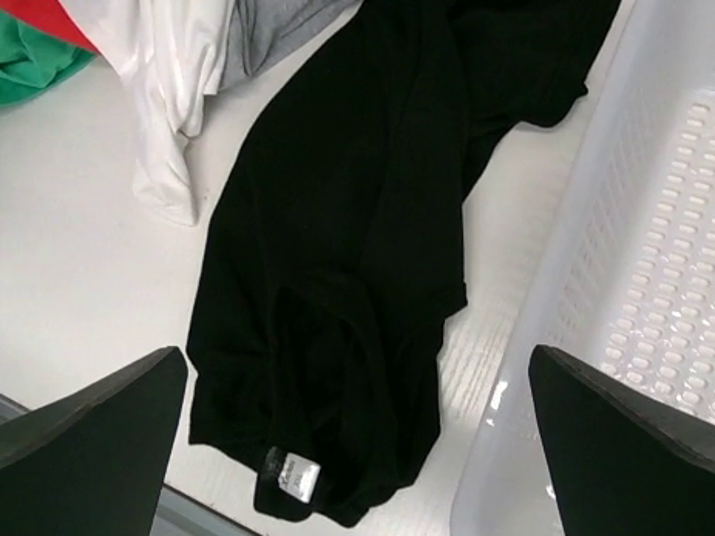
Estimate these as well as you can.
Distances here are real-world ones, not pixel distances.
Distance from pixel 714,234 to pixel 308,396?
25.9cm
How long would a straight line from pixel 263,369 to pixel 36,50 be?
34.0cm
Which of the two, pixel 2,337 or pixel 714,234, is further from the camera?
pixel 2,337
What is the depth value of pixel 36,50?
50.5cm
